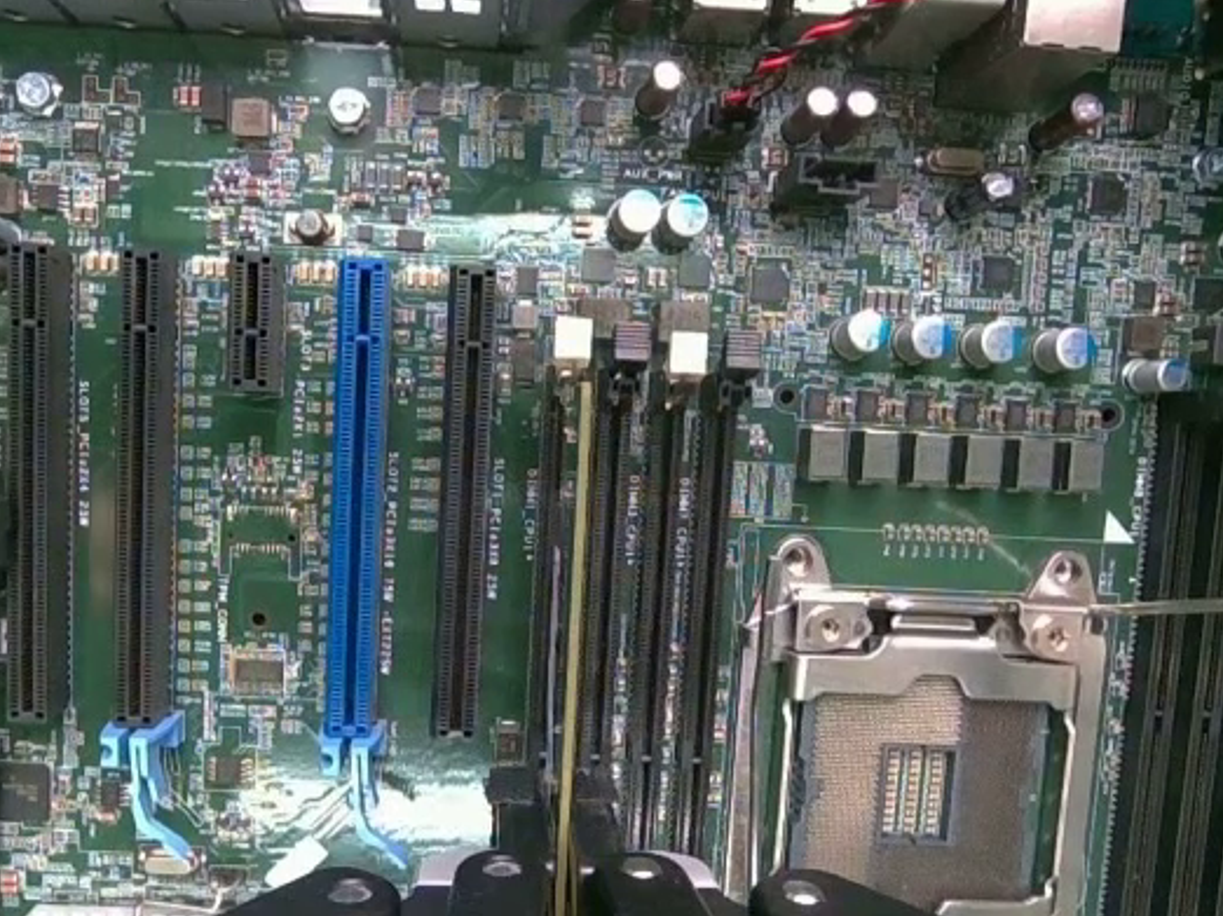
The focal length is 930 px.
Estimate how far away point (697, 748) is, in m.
0.186
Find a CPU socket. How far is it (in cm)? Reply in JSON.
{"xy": [926, 720], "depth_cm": 18.6}
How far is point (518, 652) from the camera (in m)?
0.185
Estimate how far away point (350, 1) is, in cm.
16.1
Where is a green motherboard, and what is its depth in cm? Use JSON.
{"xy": [727, 432], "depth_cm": 17.9}
